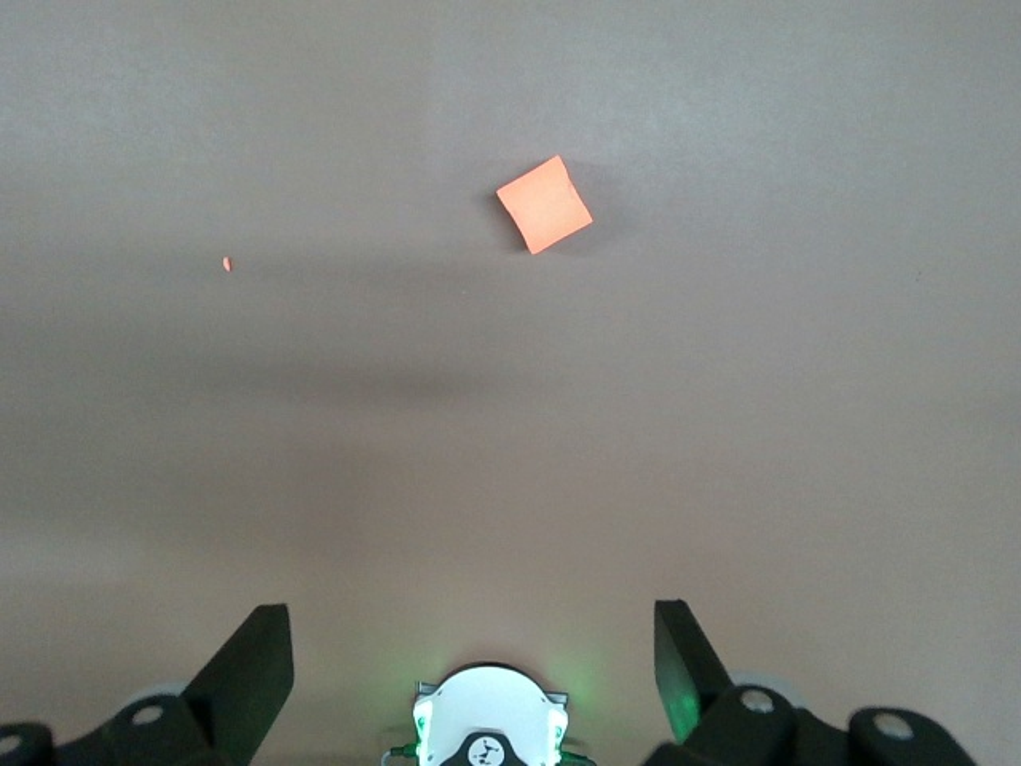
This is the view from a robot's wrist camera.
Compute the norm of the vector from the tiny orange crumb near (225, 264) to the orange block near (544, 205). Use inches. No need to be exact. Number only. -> 12
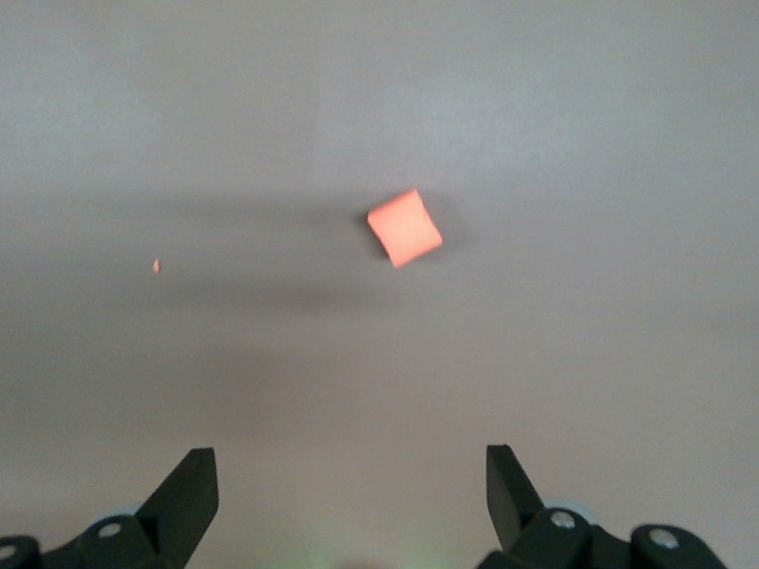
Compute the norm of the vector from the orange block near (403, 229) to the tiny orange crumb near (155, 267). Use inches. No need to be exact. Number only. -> 12
